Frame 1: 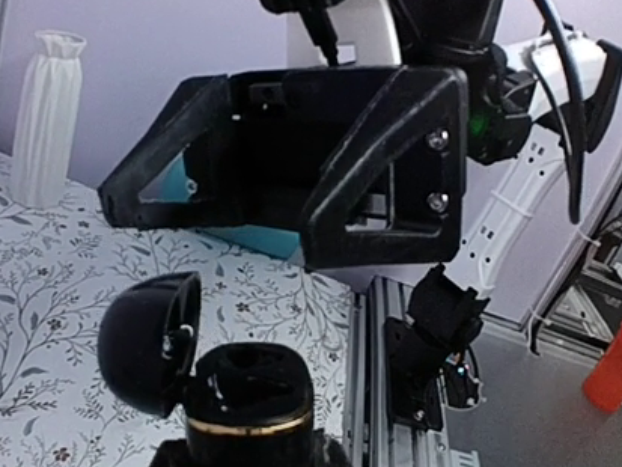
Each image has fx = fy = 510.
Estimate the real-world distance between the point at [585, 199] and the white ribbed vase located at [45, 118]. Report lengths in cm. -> Just about 79.5 centimetres.
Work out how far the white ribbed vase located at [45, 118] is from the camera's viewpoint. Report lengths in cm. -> Its depth is about 58.2 centimetres.
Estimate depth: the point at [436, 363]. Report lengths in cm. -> 59.7 centimetres or so.
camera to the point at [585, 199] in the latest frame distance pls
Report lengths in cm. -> The point at [585, 199] in the latest frame sits about 74.0 centimetres away.
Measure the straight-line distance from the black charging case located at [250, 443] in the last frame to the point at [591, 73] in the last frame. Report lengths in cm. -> Looks like 47.1 centimetres.
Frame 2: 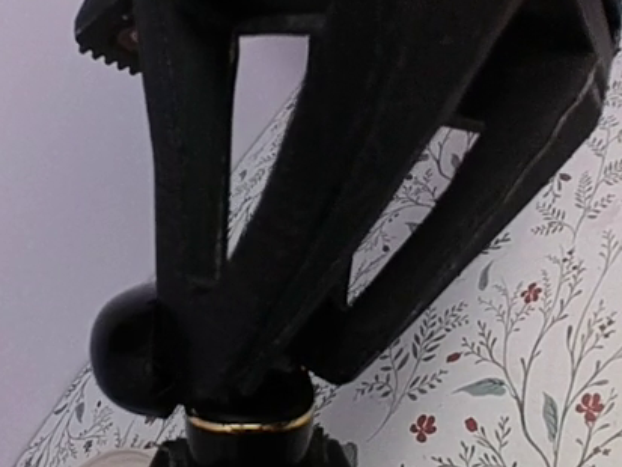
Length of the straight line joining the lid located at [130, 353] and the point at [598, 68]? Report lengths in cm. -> I get 9.3 centimetres.
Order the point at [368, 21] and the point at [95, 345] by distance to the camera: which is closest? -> The point at [368, 21], it seems.
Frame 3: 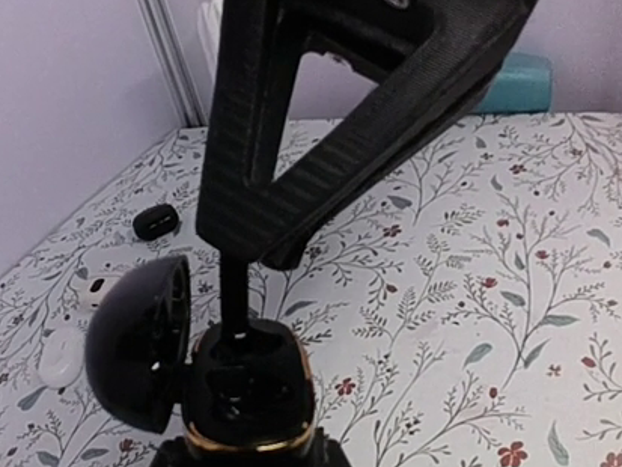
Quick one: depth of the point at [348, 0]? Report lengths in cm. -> Approximately 10.0 centimetres.
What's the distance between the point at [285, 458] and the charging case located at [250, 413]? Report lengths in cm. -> Somewhere around 0.9 centimetres.
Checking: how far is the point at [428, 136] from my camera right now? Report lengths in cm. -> Around 10.7 centimetres.
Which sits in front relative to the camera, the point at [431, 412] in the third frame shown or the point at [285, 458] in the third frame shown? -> The point at [285, 458] in the third frame shown is closer.
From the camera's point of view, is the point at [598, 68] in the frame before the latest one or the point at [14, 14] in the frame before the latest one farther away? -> Farther: the point at [14, 14] in the frame before the latest one
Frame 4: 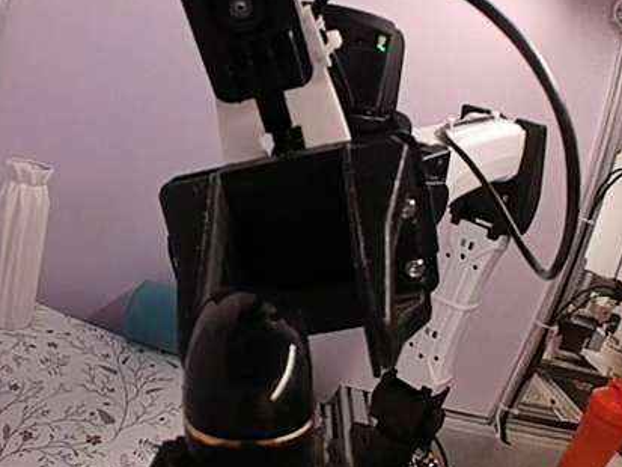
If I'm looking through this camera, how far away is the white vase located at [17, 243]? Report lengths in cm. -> Somewhere near 61.1 centimetres.
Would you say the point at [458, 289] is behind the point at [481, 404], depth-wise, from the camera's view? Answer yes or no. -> No
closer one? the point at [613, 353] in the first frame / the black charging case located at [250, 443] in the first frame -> Closer: the black charging case located at [250, 443] in the first frame
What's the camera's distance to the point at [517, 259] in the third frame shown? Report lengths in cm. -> Around 40.5 centimetres.
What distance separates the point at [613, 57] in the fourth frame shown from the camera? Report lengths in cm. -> 72.2 centimetres or so.
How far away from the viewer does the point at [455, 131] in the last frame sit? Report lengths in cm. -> 39.3 centimetres, roughly.
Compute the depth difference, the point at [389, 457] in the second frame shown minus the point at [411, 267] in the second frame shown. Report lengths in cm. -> Close to 18.7 centimetres.
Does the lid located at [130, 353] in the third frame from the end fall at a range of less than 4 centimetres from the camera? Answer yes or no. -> No
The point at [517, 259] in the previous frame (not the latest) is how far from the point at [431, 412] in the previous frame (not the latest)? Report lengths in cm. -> Roughly 16.1 centimetres.
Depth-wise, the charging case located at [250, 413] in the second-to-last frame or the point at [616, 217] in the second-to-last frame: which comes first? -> It's the charging case located at [250, 413] in the second-to-last frame.
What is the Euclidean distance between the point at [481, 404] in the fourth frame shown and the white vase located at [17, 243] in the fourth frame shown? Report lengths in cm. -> Just about 78.3 centimetres.
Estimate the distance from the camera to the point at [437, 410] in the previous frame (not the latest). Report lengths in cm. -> Close to 31.0 centimetres.
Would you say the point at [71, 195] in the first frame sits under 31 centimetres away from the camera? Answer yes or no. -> No
